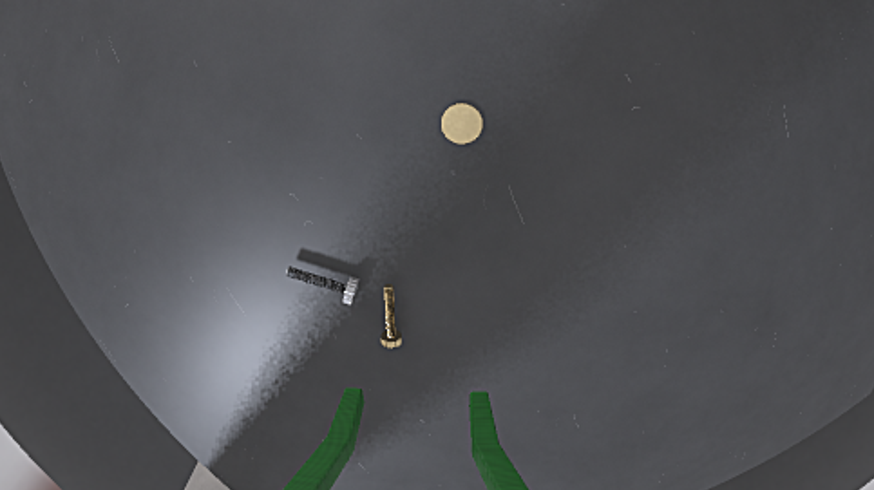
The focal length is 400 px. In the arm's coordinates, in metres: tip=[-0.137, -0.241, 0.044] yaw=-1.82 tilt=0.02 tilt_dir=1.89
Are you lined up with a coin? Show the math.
Coin: at (462, 123)
Where the gripper would land: (426, 304)
Gap right in the image ≈ 0.017 m
Gap up in the image ≈ 0.096 m
Image right, in the arm's axes = (cos(yaw), sin(yaw)) = (cos(-1.82), sin(-1.82)) = (-0.247, -0.969)
Image up, in the arm's axes = (-sin(yaw), cos(yaw)) = (0.969, -0.247)
Move = gap right × image right + gap up × image up = 0.017 × (-0.247, -0.969) + 0.096 × (0.969, -0.247) = (0.089, -0.040) m
Goal = tip + move = (-0.137, -0.241) + (0.089, -0.040) = (-0.048, -0.281) m
Distance to move = √(0.089² + (-0.040)²) = 0.098 m
Lined up (within 0.02 m)? 0.098 ≥ 0.02, so no
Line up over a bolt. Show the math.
Bolt: at (389, 335)
Where the gripper would land: (426, 304)
Gap right in the image ≈ -0.020 m
Gap up in the image ≈ -0.015 m
Image right, in the arm's axes = (cos(yaw), sin(yaw)) = (cos(-1.82), sin(-1.82)) = (-0.247, -0.969)
Image up, in the arm's axes = (-sin(yaw), cos(yaw)) = (0.969, -0.247)
Move = gap right × image right + gap up × image up = -0.020 × (-0.247, -0.969) + (-0.015) × (0.969, -0.247) = (-0.010, 0.023) m
Goal = tip + move = (-0.137, -0.241) + (-0.010, 0.023) = (-0.147, -0.218) m
Distance to move = √((-0.010)² + 0.023²) = 0.025 m
Already lined up (within 0.02 m)? 0.025 ≥ 0.02, so no
